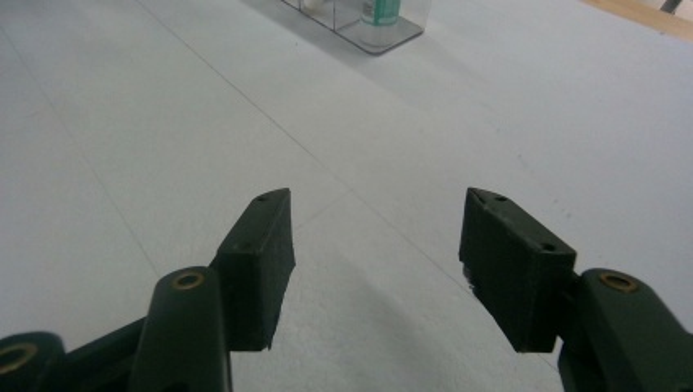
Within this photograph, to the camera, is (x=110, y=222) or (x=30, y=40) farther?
(x=30, y=40)

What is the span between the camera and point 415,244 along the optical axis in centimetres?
16.3

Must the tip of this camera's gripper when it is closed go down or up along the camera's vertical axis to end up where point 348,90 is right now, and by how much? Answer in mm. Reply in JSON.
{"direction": "up", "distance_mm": 74}

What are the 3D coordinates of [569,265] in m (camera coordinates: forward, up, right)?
(0.068, -0.013, 0.043)

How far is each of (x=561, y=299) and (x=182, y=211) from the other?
0.514 ft

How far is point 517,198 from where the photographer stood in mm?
181

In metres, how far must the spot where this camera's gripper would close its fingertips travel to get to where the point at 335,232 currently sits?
0.056

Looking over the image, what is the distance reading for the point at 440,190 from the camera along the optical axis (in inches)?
7.20

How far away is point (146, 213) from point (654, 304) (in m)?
0.183

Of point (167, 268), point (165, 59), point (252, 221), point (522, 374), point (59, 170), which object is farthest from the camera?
point (165, 59)

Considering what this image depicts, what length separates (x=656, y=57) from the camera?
266 millimetres

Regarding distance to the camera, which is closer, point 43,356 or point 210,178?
point 43,356

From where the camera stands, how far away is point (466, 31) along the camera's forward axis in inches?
10.95

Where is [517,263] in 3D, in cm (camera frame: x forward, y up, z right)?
(7.5, -1.5, 3.7)

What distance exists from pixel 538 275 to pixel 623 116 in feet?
0.710

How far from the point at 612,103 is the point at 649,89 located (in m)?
0.038

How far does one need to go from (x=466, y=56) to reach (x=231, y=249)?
24.4 cm

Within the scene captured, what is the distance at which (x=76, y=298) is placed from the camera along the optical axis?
0.142 meters

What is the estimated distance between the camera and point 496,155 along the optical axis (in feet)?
0.652

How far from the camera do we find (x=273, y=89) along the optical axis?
0.743ft

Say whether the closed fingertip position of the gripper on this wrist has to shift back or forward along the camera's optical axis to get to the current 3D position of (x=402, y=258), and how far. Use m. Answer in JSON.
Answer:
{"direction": "forward", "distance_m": 0.046}

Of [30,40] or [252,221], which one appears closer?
[252,221]

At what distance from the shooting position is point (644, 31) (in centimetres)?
28.9

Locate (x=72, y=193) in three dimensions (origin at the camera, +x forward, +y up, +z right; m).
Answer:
(0.173, 0.001, -0.134)

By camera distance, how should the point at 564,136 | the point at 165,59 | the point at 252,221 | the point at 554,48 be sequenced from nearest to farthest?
the point at 252,221, the point at 564,136, the point at 165,59, the point at 554,48

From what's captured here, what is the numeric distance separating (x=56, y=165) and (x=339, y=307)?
0.540ft

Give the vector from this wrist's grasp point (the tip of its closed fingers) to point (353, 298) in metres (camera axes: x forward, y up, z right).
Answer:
(0.035, -0.036, -0.006)
